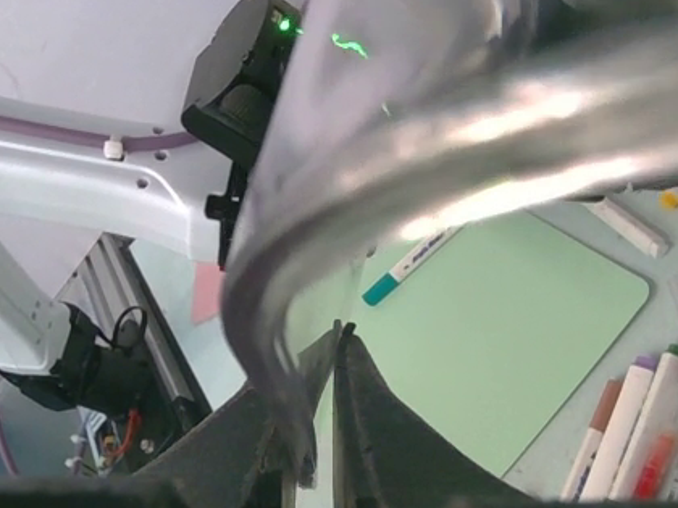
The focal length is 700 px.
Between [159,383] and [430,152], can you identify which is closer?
[430,152]

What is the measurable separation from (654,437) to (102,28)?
742 millimetres

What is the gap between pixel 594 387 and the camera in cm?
41.1

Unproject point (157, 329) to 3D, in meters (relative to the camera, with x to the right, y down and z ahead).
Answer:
(-0.197, 0.082, 0.750)

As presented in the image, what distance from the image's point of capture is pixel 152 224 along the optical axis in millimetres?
362

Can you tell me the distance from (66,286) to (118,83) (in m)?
0.29

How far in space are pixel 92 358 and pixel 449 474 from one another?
63.9 cm

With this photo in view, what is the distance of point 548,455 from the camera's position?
41.1 centimetres

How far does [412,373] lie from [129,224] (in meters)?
0.23

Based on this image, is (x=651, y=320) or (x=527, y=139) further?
(x=651, y=320)

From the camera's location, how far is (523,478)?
413 millimetres

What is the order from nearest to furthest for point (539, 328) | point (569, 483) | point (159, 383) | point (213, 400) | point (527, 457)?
point (569, 483) → point (527, 457) → point (539, 328) → point (213, 400) → point (159, 383)

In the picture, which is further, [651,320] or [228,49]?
[651,320]

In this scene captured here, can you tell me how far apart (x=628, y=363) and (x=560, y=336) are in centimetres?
4.6

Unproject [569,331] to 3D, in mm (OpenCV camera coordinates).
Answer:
(143, 48, 436)

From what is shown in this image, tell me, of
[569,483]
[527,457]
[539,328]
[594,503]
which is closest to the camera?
[594,503]

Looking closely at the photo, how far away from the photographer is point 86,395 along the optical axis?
661 mm

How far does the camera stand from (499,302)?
48.0 cm

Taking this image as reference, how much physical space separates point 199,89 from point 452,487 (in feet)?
0.83

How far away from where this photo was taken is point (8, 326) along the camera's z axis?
1.745ft

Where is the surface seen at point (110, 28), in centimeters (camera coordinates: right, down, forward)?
(-27.5, -27.2, 83.3)

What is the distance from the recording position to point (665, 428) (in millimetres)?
369

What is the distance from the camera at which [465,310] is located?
496 mm
